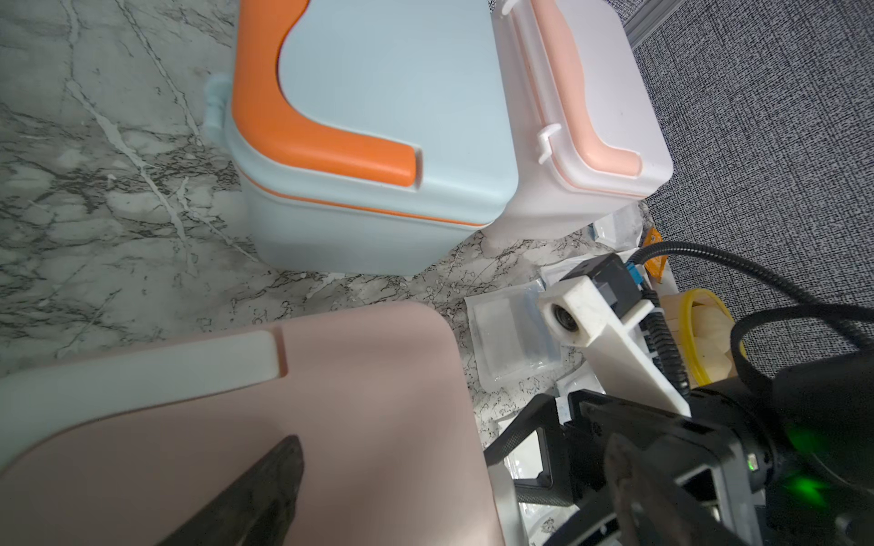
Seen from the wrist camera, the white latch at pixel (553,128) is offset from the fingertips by 3.4 in to the right.
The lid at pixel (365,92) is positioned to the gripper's left.
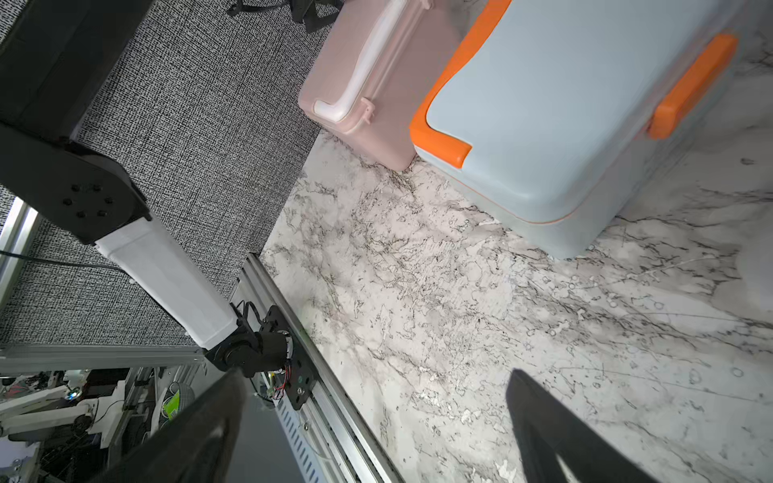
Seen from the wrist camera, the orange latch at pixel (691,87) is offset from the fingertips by 6.8 in to the right.
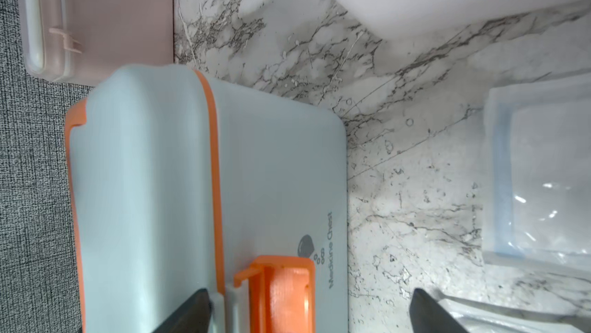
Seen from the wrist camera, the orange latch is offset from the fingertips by 0.6 in to the left.
